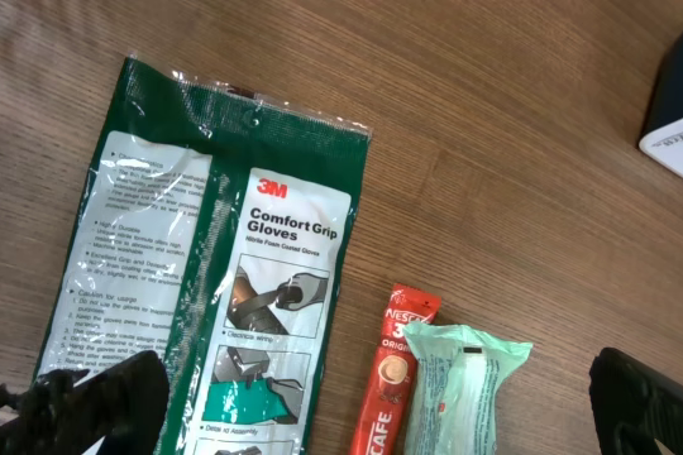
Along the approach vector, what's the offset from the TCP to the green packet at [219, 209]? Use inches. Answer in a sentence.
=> In the pointing direction, the distance still to close between the jaws and the green packet at [219, 209] is 4.9 inches.
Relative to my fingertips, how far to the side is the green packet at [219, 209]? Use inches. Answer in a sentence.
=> Lining my fingers up with the green packet at [219, 209] takes a sideways move of 3.3 inches to the left.
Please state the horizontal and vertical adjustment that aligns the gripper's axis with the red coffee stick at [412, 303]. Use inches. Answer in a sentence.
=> To line the gripper up with the red coffee stick at [412, 303] in its own frame, it should move 0.8 inches to the right and 3.1 inches down.
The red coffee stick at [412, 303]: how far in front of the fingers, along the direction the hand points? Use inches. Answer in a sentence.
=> The red coffee stick at [412, 303] lies ahead of the gripper tips, along the gripper axis, by 5.3 inches.
